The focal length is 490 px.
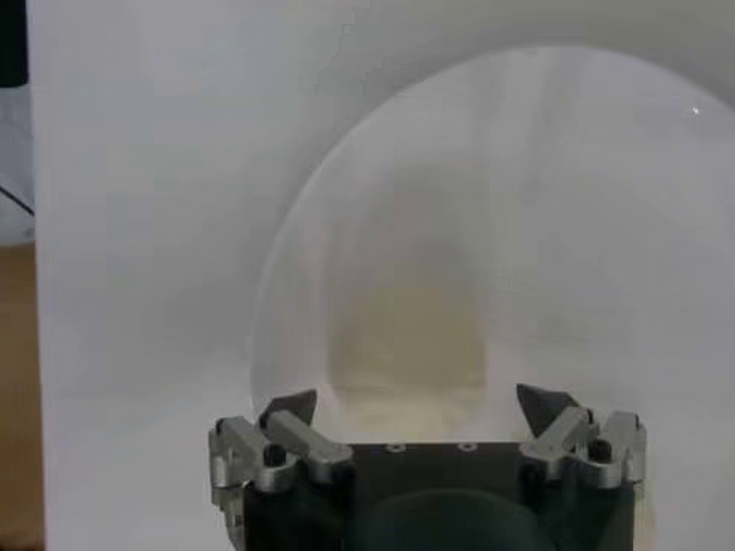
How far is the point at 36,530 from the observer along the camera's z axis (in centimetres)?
106.0

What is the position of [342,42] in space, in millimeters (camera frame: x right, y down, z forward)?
(-12, -118, 252)

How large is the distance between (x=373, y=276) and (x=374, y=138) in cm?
6.7

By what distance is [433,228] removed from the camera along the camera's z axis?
0.823 ft

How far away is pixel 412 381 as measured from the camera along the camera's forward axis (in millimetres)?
254

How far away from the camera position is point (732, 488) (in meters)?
0.268

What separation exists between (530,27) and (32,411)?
1.194 meters

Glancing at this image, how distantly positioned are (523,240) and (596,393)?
9.4cm

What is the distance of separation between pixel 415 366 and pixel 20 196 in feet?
2.380

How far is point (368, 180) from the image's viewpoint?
238mm

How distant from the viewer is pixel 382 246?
24.8 cm

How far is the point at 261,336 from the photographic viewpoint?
238 millimetres

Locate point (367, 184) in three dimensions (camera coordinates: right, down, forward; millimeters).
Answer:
(0, -43, 239)

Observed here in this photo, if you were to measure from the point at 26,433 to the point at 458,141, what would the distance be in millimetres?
1179

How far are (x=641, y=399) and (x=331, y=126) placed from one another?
0.733 ft

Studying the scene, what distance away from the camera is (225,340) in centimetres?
25.2

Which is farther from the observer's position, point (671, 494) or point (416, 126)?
point (671, 494)

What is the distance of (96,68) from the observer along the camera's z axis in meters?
0.246

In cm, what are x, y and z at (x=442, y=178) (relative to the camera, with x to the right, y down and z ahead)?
(3.8, -4.8, 24.7)
